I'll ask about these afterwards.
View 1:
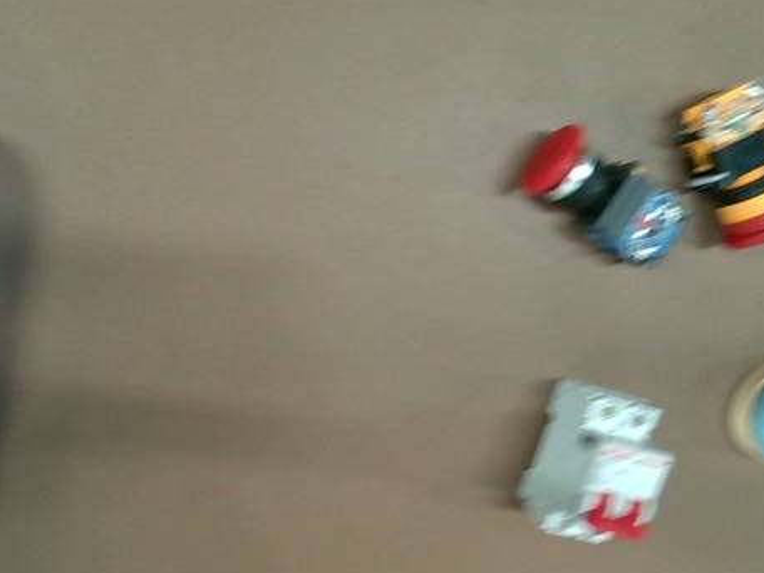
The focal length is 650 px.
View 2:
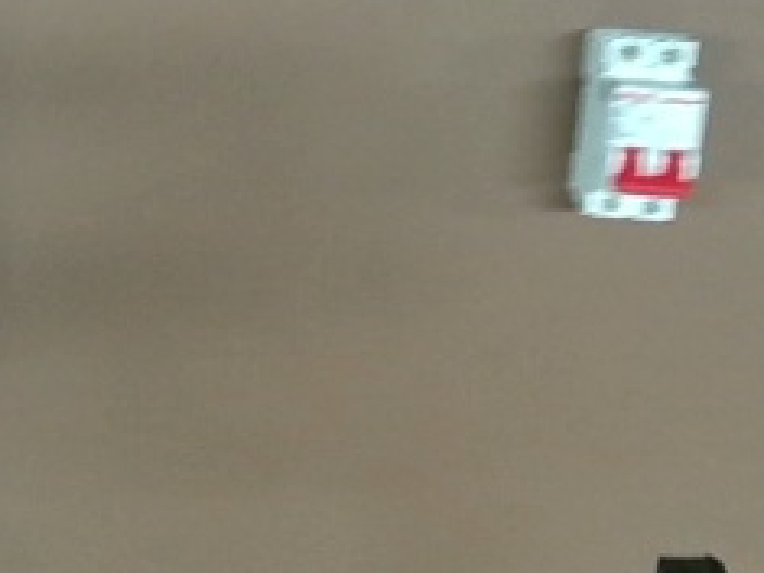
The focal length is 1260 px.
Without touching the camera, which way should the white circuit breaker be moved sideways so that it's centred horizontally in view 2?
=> left
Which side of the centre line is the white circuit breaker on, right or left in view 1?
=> right
